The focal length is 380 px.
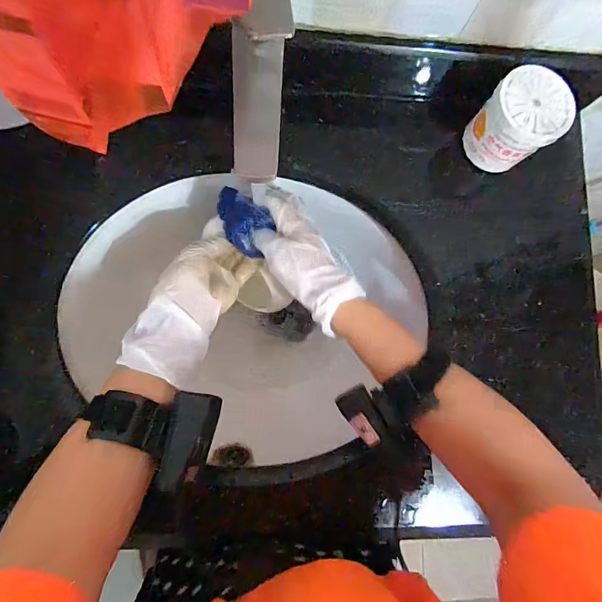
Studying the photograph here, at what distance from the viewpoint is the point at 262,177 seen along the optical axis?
289mm

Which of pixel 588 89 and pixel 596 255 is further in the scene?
pixel 596 255

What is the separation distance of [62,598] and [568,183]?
603 millimetres

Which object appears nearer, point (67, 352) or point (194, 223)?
point (67, 352)

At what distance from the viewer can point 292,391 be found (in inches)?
19.68

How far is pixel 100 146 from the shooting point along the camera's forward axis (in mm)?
215

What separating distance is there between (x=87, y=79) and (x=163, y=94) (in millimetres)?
35

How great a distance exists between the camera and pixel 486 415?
0.278 m

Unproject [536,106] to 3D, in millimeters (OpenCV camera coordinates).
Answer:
(229, -189, 365)

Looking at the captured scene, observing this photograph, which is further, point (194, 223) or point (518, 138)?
point (194, 223)

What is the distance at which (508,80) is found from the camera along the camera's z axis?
36.6 cm

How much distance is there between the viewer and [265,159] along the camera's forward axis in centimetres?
28.6

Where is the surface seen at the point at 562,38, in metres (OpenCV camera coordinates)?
(0.266, -0.268, 0.384)

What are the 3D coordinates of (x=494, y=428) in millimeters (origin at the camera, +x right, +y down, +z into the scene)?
(140, 92, 271)

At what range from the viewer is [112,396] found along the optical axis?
0.290m

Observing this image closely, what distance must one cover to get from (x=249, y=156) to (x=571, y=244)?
1.280 ft

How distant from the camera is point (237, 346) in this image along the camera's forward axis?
492mm

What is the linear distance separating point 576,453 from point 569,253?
22.7cm

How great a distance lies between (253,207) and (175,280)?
3.96 inches

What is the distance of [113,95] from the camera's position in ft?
0.608

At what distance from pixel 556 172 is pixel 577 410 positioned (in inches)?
10.90

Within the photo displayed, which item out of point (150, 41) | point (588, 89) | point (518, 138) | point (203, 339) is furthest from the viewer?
point (588, 89)

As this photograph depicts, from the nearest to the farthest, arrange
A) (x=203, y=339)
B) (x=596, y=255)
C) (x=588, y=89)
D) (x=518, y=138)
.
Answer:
(x=203, y=339) → (x=518, y=138) → (x=588, y=89) → (x=596, y=255)
